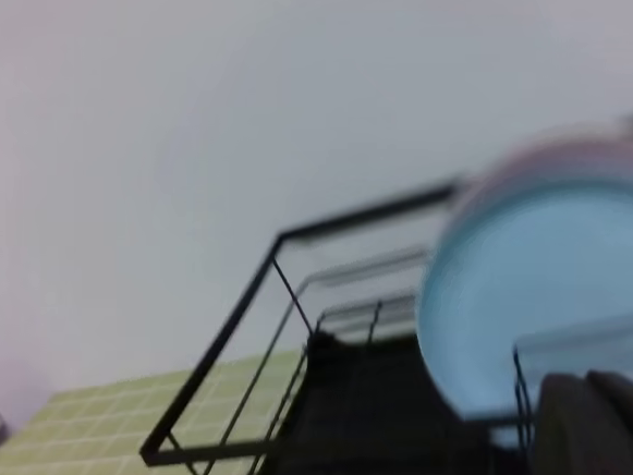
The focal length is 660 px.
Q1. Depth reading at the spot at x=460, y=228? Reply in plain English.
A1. The depth is 38.7 centimetres.

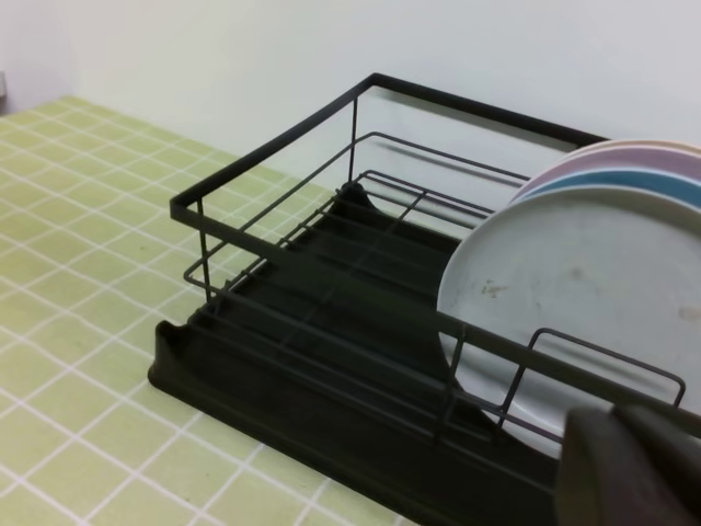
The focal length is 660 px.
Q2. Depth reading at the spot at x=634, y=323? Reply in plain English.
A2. The depth is 38.7 centimetres.

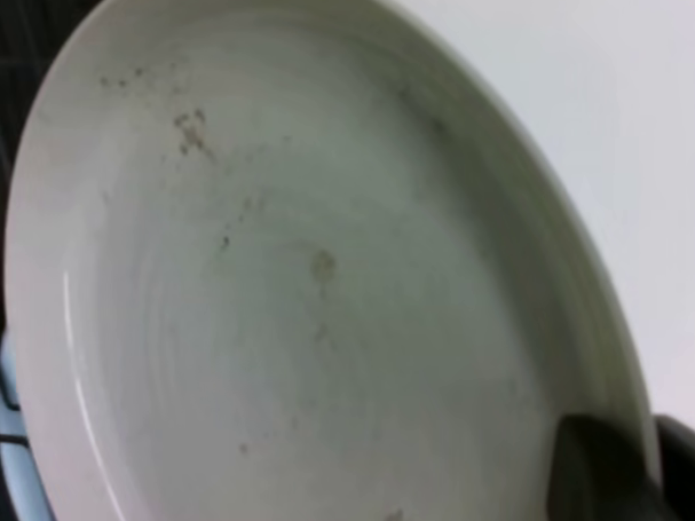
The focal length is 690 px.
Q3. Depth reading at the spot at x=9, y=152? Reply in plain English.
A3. The depth is 33.7 centimetres.

